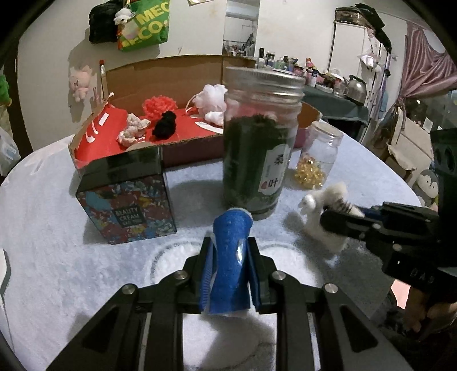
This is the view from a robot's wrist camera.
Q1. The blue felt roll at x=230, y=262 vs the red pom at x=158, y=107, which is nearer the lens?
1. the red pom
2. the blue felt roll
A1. 2

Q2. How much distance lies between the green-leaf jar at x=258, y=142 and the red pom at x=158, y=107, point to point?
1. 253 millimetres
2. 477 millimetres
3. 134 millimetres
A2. 1

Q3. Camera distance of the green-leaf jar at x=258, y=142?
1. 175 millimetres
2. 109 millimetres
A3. 2

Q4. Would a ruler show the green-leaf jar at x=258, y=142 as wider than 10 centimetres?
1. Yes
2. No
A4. 2

